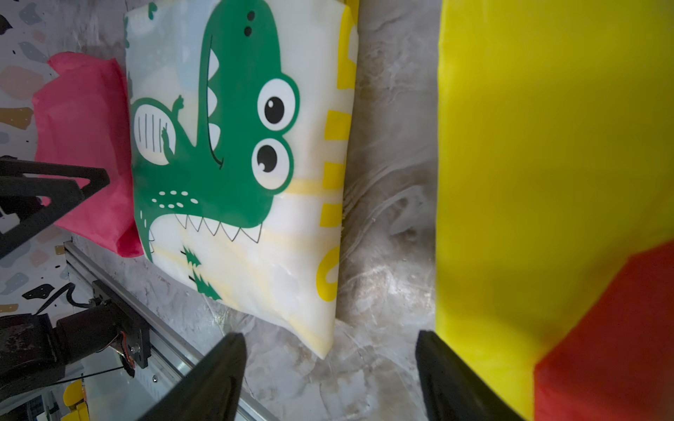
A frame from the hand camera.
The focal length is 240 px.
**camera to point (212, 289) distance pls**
Around 0.182 meters.

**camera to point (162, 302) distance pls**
Around 0.312 meters.

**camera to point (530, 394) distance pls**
Around 0.102 meters.

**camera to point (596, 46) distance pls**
Around 0.081 meters.

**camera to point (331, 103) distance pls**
Around 0.109 meters.

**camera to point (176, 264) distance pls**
Around 0.204 meters.

